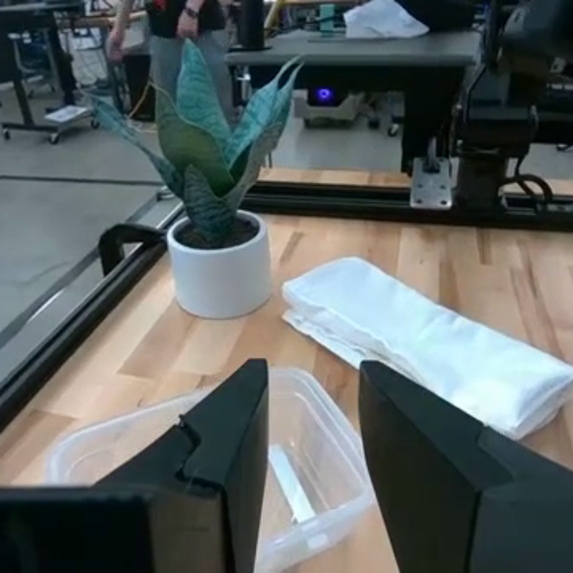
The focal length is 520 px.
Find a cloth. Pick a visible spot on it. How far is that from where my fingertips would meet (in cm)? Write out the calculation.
Where the fingertips would meet: pixel (314, 381), depth ≈ 11.0 cm
Cloth: pixel (355, 309), depth ≈ 45.1 cm
Forward = object depth - fingertip depth = 45.1 - 11.0 = 34.1 cm
Right of the fingertips ≈ 6.7 cm
Down from the fingertips ≈ -0.3 cm
Straight-line distance = √(forward² + right² + down²) = √(34.1² + 6.7² + (-0.3)²) = 34.8 cm
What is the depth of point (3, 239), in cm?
267.6
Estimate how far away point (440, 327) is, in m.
0.433
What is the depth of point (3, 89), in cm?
519.8
